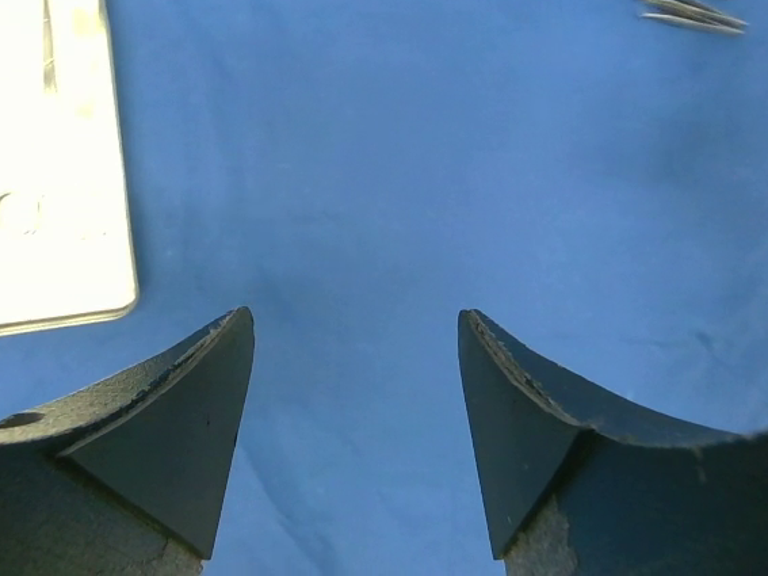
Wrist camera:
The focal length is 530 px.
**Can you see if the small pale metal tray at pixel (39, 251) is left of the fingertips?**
yep

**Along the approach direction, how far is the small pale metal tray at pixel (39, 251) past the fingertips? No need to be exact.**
Around 0.10m to go.

